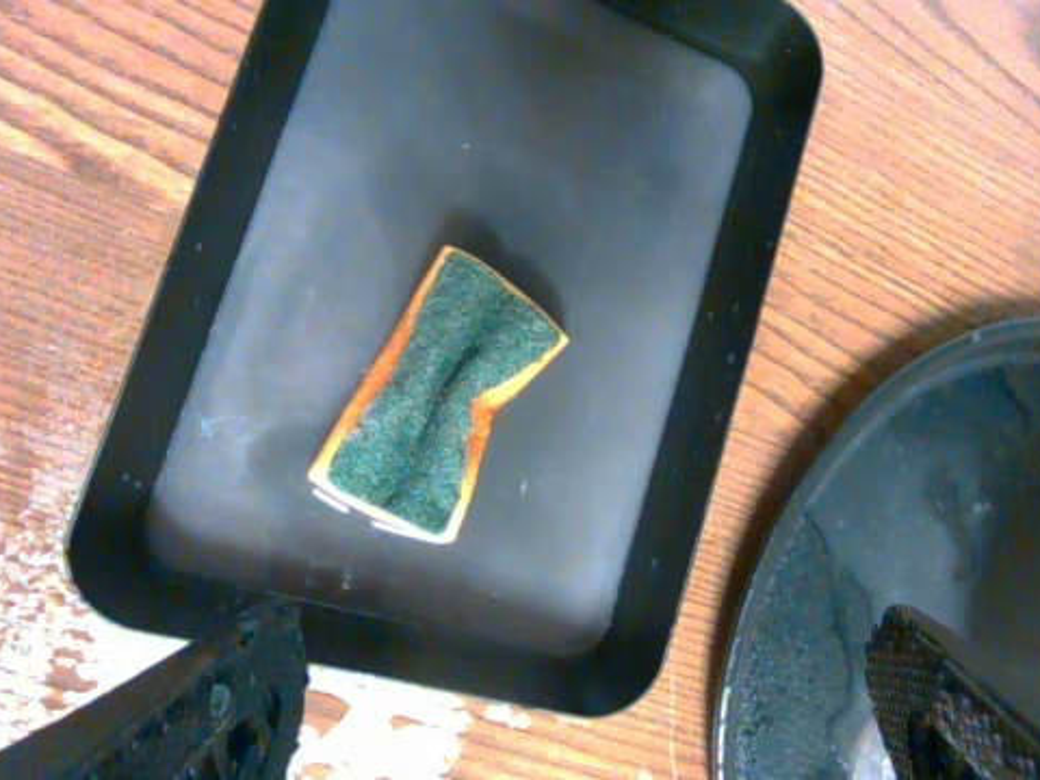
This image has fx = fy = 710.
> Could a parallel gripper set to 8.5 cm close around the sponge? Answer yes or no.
Yes
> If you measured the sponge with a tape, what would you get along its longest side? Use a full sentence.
The true length of the sponge, not its pixel size, is 9.1 cm.
